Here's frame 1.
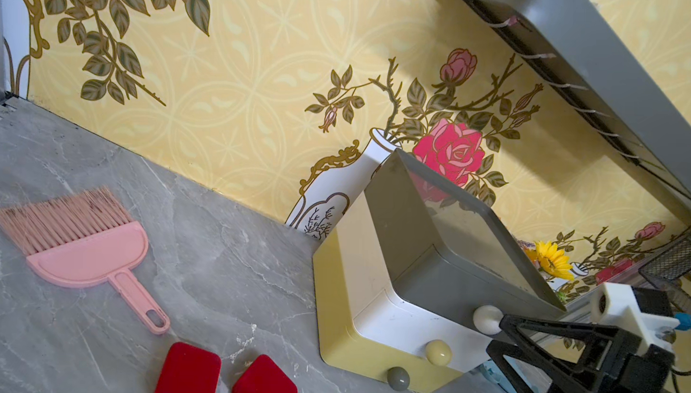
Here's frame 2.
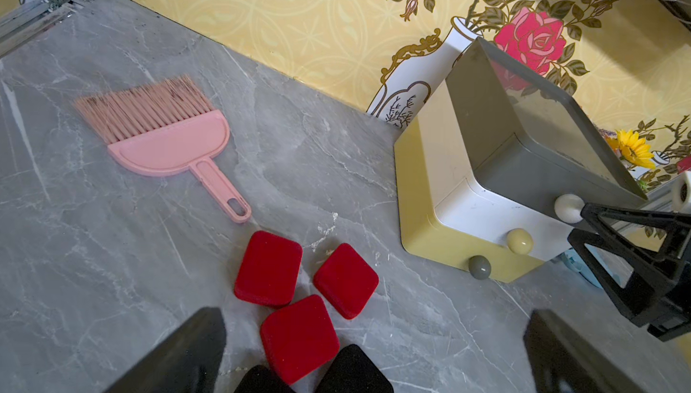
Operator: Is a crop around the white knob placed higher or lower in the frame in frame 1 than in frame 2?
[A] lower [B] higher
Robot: A
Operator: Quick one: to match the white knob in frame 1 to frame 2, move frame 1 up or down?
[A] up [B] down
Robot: A
